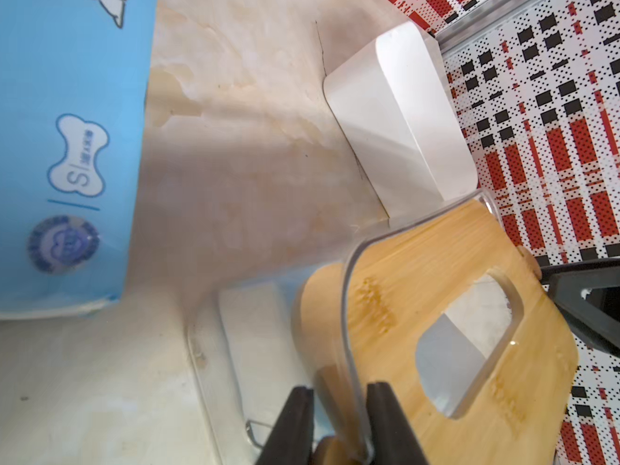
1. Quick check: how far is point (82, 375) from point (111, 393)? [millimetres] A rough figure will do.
13 millimeters
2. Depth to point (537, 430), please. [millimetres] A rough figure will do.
150 millimeters
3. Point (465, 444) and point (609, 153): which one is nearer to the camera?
Point (465, 444)
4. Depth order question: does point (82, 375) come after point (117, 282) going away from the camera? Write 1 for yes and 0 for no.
1
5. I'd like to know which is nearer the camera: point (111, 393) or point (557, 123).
Point (111, 393)
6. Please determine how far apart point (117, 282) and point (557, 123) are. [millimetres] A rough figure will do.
655 millimeters
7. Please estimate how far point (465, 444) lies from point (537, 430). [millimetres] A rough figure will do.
62 millimeters
